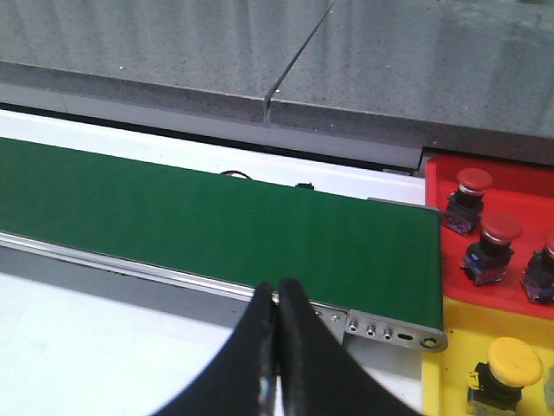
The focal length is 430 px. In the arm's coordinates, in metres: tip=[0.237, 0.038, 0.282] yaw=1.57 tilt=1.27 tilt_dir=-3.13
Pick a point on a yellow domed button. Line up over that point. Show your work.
Yellow domed button: pixel (514, 363)
Where the gripper would land: below the image
Gap right in the image: about 0.164 m
Gap up in the image: about 0.103 m
Image right, in the arm's axes = (cos(yaw), sin(yaw)) = (cos(1.57), sin(1.57)) = (0.001, 1.000)
Image up, in the arm's axes = (-sin(yaw), cos(yaw)) = (-1.000, 0.001)
Move = gap right * image right + gap up * image up = 0.164 * (0.001, 1.000) + 0.103 * (-1.000, 0.001) = (-0.103, 0.164) m
Goal = tip + move = (0.237, 0.038) + (-0.103, 0.164) = (0.134, 0.202) m
Distance to move = sqrt((-0.103)^2 + 0.164^2) = 0.194 m
Already lined up (within 0.02 m)? 0.194 >= 0.02, so no
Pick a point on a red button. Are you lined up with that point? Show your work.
Red button: pixel (503, 227)
Where the gripper would land: below the image
Gap right in the image: about 0.214 m
Gap up in the image: about 0.244 m
Image right, in the arm's axes = (cos(yaw), sin(yaw)) = (cos(1.57), sin(1.57)) = (0.001, 1.000)
Image up, in the arm's axes = (-sin(yaw), cos(yaw)) = (-1.000, 0.001)
Move = gap right * image right + gap up * image up = 0.214 * (0.001, 1.000) + 0.244 * (-1.000, 0.001) = (-0.244, 0.214) m
Goal = tip + move = (0.237, 0.038) + (-0.244, 0.214) = (-0.007, 0.252) m
Distance to move = sqrt((-0.244)^2 + 0.214^2) = 0.325 m
Lined up (within 0.02 m)? 0.325 >= 0.02, so no
